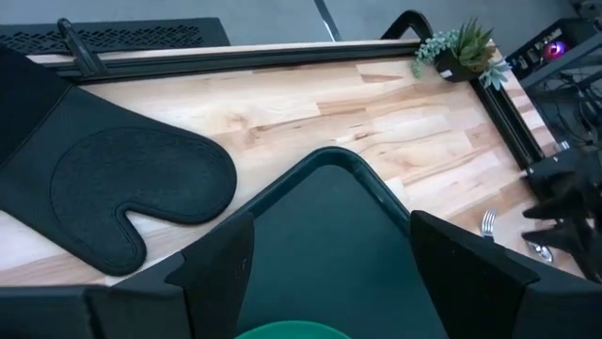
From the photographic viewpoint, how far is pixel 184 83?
1.383 ft

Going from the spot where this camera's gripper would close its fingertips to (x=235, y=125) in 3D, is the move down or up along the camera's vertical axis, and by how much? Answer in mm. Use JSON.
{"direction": "up", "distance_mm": 85}

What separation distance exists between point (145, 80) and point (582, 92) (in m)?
3.71

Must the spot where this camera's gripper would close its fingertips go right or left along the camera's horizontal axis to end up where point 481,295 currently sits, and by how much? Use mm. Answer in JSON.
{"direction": "right", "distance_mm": 31}

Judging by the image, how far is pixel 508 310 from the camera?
0.06 m

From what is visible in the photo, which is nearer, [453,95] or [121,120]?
[121,120]

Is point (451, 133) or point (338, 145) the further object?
point (451, 133)

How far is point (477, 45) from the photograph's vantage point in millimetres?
577

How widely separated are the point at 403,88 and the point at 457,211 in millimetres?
259

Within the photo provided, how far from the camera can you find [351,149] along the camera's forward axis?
0.49 metres

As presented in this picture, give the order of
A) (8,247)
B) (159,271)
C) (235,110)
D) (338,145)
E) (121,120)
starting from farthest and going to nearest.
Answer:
(338,145)
(235,110)
(121,120)
(8,247)
(159,271)

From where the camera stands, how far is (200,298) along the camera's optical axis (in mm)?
65

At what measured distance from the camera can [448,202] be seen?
0.54 metres

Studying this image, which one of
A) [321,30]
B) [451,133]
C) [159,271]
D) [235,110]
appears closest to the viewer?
[159,271]

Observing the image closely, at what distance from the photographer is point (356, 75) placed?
1.851 feet

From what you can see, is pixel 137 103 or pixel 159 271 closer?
pixel 159 271

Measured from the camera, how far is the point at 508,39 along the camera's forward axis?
8.496 ft

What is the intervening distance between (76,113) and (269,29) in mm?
1313

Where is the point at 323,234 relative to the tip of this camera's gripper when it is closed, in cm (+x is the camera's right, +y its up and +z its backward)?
(1.6, -6.7, -30.8)

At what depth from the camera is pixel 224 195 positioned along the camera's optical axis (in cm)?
37.8

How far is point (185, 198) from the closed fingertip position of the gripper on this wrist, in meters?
0.29

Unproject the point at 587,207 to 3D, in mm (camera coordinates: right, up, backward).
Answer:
(371, -46, -394)

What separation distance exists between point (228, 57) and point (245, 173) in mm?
183

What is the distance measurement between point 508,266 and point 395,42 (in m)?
0.64

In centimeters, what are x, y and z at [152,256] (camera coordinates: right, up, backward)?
(-16.6, -9.3, -33.4)

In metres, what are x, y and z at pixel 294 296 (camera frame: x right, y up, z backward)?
(-0.011, -0.152, -0.373)

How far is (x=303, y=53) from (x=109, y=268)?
413mm
